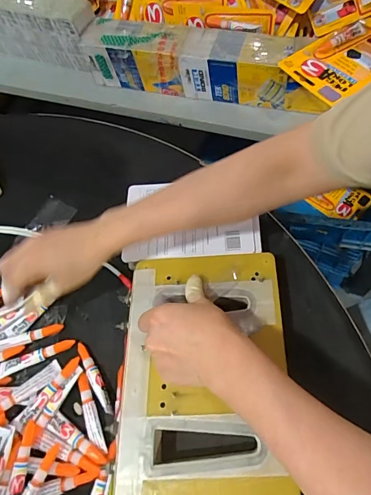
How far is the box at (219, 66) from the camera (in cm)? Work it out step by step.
Edges: (94, 74), (322, 102)
Physical span ≈ 37.8 cm
Span in pixels = sqrt((322 - 94)^2 + (102 - 74)^2) = 230 px
Focal length ≈ 370 px
Depth = focal length * physical span / span in pixels = 370 * 37.8 / 230 = 60.8 cm
